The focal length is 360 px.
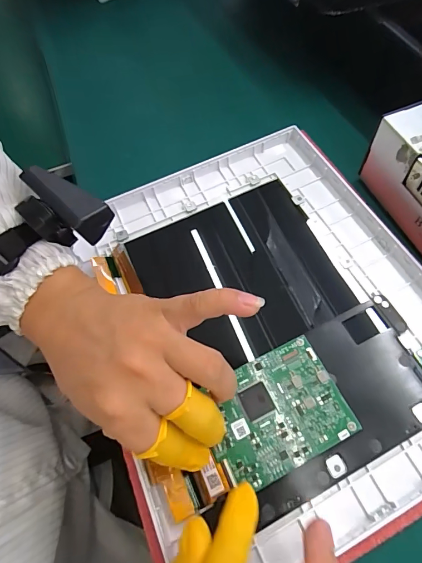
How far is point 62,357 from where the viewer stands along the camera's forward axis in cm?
22.7

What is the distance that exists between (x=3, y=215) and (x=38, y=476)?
0.20 metres

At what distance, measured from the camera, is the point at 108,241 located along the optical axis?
0.34 meters

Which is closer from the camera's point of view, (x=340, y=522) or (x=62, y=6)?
(x=340, y=522)

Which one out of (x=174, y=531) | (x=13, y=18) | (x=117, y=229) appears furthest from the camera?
(x=13, y=18)

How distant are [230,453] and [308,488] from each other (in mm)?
52

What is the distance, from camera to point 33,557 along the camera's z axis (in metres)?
0.28

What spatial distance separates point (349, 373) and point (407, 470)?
0.211 ft

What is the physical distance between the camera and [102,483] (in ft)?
1.38

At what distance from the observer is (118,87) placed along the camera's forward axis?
736 millimetres

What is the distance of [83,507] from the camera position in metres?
0.37

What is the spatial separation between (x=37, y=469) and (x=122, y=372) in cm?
16.8

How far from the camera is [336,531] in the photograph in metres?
0.24

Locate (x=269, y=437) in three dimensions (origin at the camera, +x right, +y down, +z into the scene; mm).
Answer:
(39, 100, 258)

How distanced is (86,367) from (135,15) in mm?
614

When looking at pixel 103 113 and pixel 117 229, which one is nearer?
pixel 117 229

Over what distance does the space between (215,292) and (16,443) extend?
21.5cm

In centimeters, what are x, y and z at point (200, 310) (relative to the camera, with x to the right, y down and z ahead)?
(-0.6, 1.4, 21.4)

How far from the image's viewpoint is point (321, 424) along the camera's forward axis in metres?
0.26

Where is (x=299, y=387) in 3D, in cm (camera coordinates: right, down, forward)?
(6.3, 7.1, 26.8)

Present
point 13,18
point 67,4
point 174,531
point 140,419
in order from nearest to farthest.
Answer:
point 140,419 < point 174,531 < point 67,4 < point 13,18

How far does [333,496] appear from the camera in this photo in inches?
9.77

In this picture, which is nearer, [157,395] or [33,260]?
[157,395]
